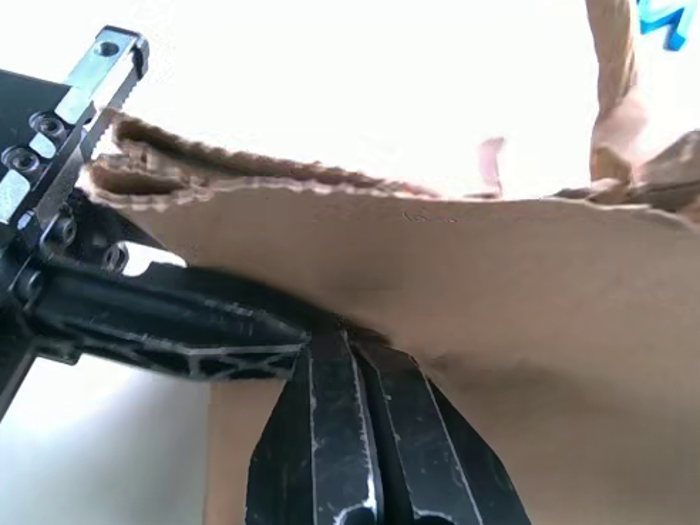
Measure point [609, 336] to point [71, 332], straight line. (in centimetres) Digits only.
9.9
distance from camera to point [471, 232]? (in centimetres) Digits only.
7.6
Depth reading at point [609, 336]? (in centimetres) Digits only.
8.7
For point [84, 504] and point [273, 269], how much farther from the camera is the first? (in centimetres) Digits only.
5.9
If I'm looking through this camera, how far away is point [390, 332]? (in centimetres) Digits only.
10.0
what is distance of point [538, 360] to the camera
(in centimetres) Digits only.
9.6
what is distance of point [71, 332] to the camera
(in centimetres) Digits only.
11.1
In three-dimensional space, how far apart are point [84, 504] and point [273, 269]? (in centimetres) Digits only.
11.3
